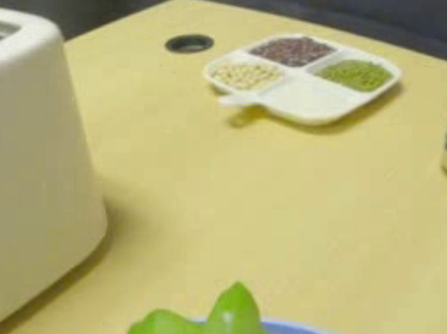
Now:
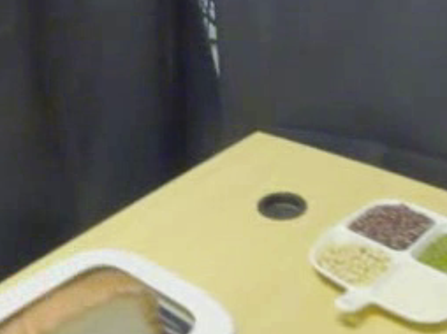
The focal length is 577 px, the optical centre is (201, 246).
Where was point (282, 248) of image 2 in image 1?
[182, 72]
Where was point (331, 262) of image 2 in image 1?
[223, 75]
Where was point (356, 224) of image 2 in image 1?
[255, 50]
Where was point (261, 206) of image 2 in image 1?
[169, 44]
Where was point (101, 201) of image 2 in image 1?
hidden
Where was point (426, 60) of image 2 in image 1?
out of view
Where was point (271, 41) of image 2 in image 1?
out of view
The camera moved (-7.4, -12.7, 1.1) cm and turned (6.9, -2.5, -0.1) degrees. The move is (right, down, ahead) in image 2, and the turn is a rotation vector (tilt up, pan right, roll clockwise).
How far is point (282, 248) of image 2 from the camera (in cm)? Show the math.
Match in image 1: (182, 72)
Lens distortion: too large to triangulate
Depth ≈ 56.5 cm
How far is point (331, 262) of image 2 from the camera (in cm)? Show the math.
Match in image 1: (223, 75)
Lens distortion: too large to triangulate
Depth ≈ 51.3 cm
